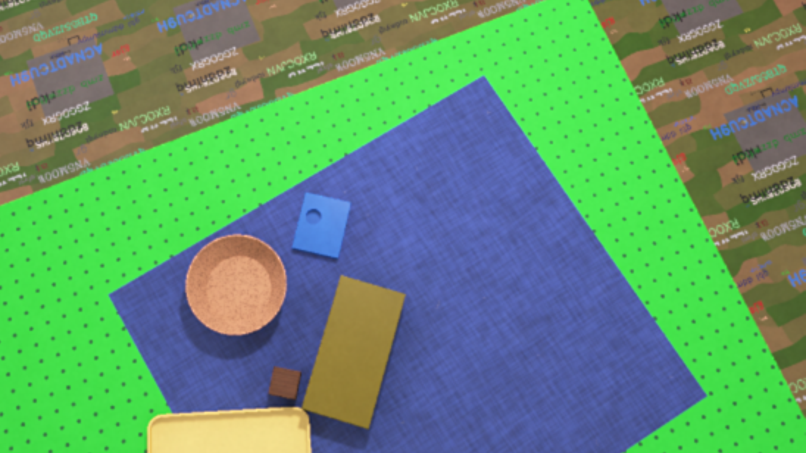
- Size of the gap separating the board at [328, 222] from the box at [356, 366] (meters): 0.023
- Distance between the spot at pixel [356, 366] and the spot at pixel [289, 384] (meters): 0.074
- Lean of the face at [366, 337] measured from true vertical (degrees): 90
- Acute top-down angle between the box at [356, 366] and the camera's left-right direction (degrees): 75
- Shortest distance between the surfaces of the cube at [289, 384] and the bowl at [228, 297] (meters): 0.043
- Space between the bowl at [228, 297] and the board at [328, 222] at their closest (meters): 0.030
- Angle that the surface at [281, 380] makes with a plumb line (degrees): 90
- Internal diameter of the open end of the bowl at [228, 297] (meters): 0.106
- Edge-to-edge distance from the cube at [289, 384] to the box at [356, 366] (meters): 0.009
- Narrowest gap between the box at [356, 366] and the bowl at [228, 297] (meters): 0.052
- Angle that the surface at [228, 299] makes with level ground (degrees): 0
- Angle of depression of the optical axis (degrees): 77
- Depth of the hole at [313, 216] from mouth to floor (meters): 0.007
